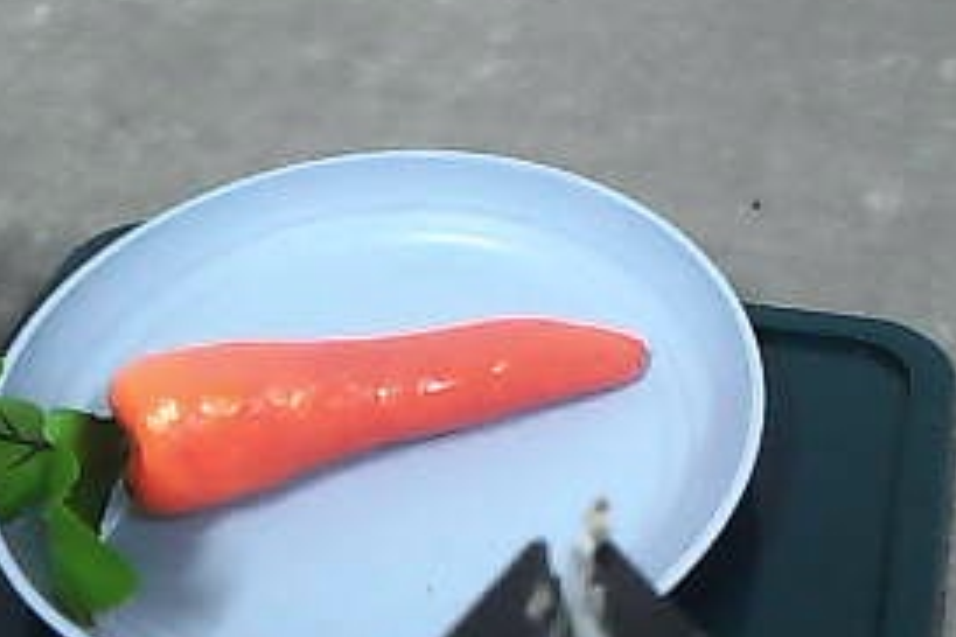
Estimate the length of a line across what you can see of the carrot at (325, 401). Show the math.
Real span ≈ 13.4 cm
Edge pixels: (132, 440), (637, 339)
Span in pixels = √((637 − 132)² + (440 − 339)²) = 515 px
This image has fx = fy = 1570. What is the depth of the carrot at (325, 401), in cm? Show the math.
Distance from the camera = focal length × real span ÷ span in pixels = 1570 × 13.4 ÷ 515 = 40.9 cm
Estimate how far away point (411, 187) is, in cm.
47.5
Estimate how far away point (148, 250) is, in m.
0.45
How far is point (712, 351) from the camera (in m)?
0.42
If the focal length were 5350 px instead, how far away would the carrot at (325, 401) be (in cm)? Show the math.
Distance from the camera = focal length × real span ÷ span in pixels = 5350 × 13.4 ÷ 515 = 139.2 cm
